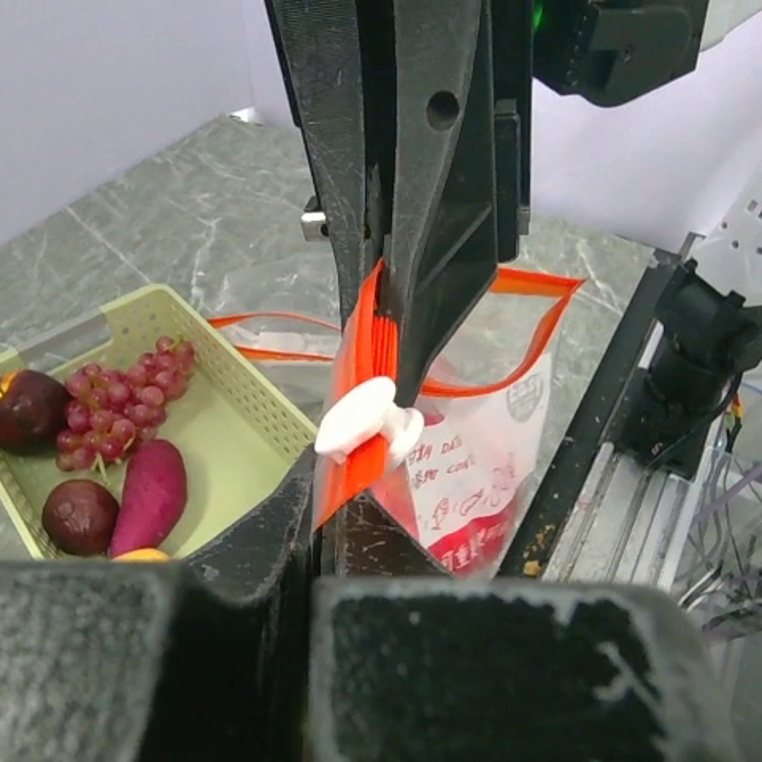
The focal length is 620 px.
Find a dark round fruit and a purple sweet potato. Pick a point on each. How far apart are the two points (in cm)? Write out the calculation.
Dark round fruit: pixel (81, 508), depth ≈ 47.2 cm
Purple sweet potato: pixel (153, 507), depth ≈ 48.2 cm
Difference across the image ≈ 5.1 cm
Depth difference = 48.2 - 47.2 = 1.0 cm
Distance = sqrt(difference across the image^2 + depth difference^2) = sqrt(5.1^2 + 1.0^2) = 5.2 cm
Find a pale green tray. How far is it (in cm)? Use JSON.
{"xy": [237, 429], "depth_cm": 58.1}
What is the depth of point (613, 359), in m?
0.653
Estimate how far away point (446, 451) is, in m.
0.219
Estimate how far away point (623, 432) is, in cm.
57.9
